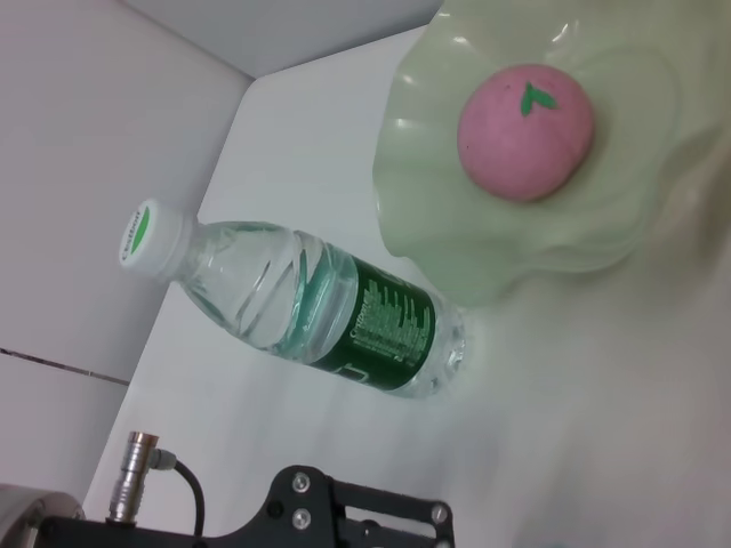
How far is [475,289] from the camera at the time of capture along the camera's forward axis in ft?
1.033

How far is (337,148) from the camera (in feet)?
1.816

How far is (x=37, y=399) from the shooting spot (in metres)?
0.698

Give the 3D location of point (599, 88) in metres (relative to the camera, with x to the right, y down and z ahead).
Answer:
(0.117, -0.097, 0.361)

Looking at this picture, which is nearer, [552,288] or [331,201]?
[552,288]

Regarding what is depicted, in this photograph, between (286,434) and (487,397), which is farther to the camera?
(286,434)

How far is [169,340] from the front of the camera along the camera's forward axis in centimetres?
66.6

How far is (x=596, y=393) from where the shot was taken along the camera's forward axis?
0.305 meters

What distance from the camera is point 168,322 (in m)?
0.684

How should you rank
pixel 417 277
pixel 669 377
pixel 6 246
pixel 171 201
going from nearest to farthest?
pixel 669 377
pixel 417 277
pixel 6 246
pixel 171 201

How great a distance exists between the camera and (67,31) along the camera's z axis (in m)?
0.643

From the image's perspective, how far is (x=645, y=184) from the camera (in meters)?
0.317

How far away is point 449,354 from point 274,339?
0.098 metres

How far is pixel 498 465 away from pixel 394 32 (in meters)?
0.368

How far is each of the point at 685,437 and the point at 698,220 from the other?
0.303ft

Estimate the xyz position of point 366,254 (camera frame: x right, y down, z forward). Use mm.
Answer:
(-5, -15, 473)

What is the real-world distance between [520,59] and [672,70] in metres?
0.093

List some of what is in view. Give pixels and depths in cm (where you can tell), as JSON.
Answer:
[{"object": "pale green fruit plate", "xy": [457, 240], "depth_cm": 35.8}, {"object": "pink peach", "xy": [524, 130], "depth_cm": 32.3}, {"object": "clear bottle", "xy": [320, 307]}]
